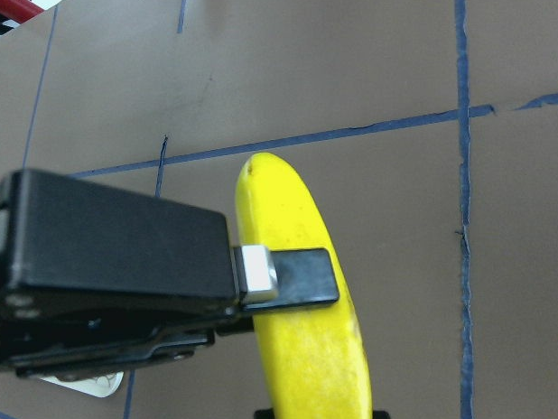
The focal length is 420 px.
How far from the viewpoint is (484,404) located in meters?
0.323

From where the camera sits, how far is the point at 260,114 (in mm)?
514

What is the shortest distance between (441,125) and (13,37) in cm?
103.4

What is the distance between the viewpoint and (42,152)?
790mm

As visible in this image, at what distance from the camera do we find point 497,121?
0.362 m

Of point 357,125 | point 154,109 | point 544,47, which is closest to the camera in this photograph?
point 544,47

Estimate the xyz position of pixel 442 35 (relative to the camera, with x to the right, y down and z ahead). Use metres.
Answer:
(0.160, -0.170, 0.406)

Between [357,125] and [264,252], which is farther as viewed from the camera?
[357,125]

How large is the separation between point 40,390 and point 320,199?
53.4 cm

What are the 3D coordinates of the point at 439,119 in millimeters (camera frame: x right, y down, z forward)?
(150, -84, 390)

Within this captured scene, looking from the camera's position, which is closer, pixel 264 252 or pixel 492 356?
pixel 264 252

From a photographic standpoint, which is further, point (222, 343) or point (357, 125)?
point (222, 343)

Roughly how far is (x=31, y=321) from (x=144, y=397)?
474 mm

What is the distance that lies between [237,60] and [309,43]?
0.356ft

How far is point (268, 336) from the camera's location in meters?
0.136

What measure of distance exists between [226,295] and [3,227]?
5.8 centimetres

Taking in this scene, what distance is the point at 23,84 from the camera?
0.901 metres

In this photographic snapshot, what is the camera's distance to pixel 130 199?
0.373 ft

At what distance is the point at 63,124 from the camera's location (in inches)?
30.34

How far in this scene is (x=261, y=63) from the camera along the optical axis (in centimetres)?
53.0

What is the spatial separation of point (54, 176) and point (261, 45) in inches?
18.94

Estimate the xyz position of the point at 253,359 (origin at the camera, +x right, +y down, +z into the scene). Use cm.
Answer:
(-2.7, 16.0, 44.5)

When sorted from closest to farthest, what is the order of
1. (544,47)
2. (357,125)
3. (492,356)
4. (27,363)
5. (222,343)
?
(27,363)
(492,356)
(544,47)
(357,125)
(222,343)
